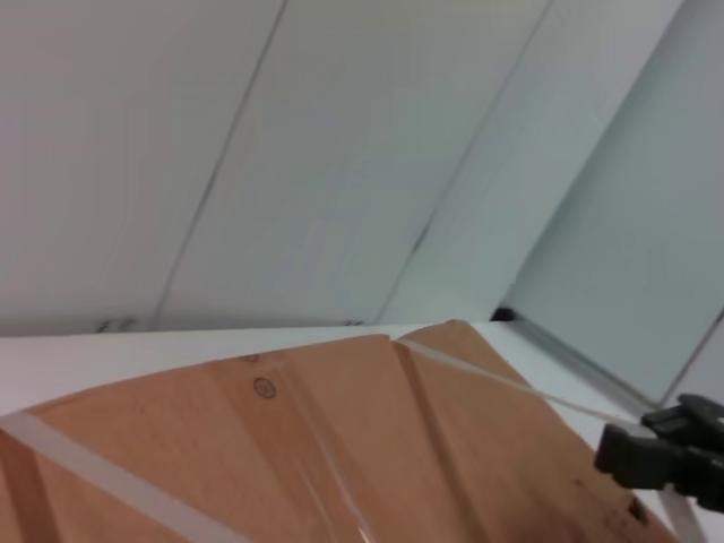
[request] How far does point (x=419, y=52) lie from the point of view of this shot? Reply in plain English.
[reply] The range from the camera to point (x=419, y=52) is 669 mm.
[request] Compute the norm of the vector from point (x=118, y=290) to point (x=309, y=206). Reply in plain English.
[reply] Going straight from point (x=118, y=290) to point (x=309, y=206) covers 200 mm.
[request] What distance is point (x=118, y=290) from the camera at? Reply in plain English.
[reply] Relative to the camera, point (x=118, y=290) sits at a depth of 591 mm.
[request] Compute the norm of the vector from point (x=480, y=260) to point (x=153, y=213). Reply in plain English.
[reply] In the real scene, point (x=480, y=260) and point (x=153, y=213) are separated by 528 mm, point to point.
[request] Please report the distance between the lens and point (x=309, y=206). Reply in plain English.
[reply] Looking through the camera, point (x=309, y=206) is about 686 mm away.
